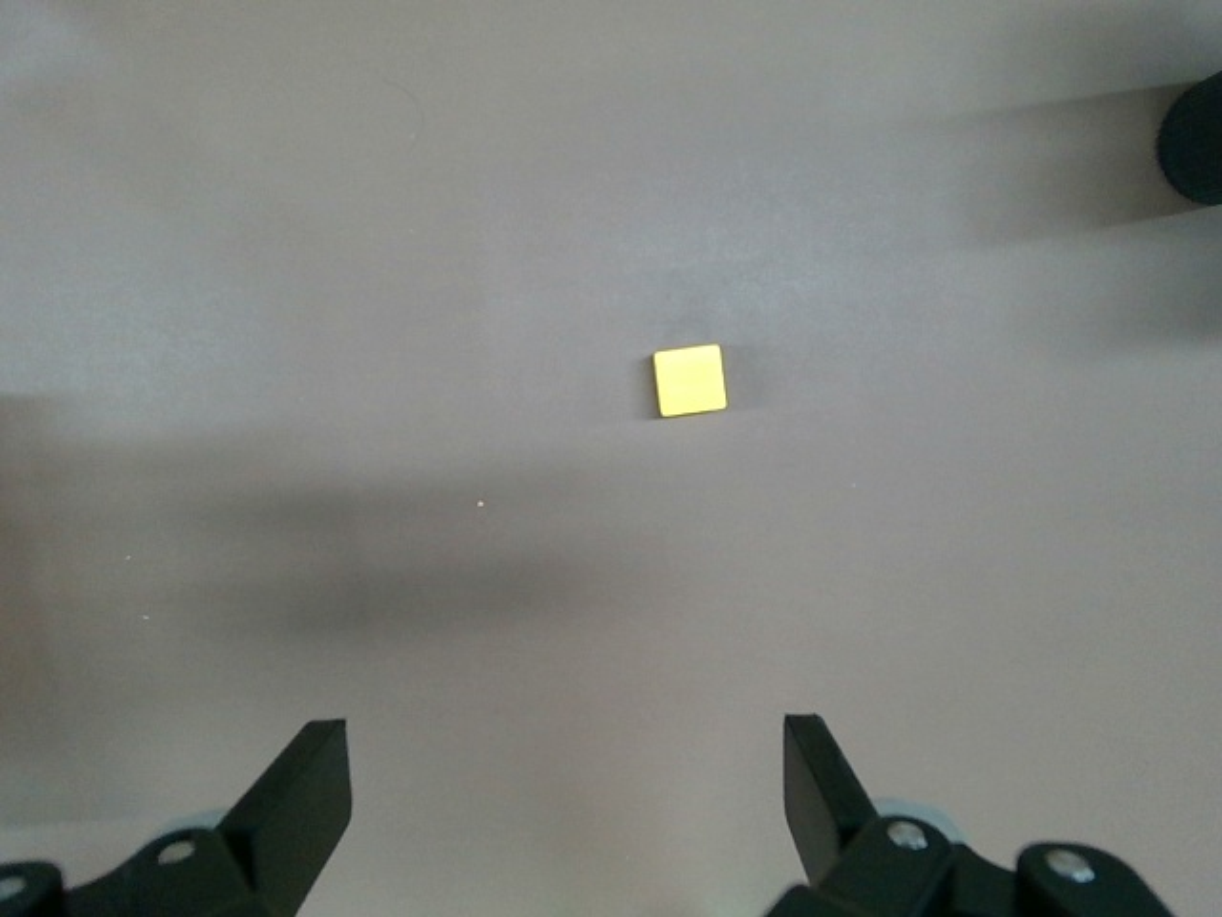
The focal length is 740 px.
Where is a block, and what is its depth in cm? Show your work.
Location: (690, 381)
Edge pixels: (654, 385), (724, 376)
Size in the image = sqrt((724 - 654)^2 + (385 - 376)^2) = 71 px
Real size ≈ 5.4 cm
Depth = focal length * real size / size in the image = 740 * 5.4 / 71 = 56.3 cm
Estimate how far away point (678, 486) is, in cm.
61.7
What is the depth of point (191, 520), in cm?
63.0
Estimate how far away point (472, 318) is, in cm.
60.0
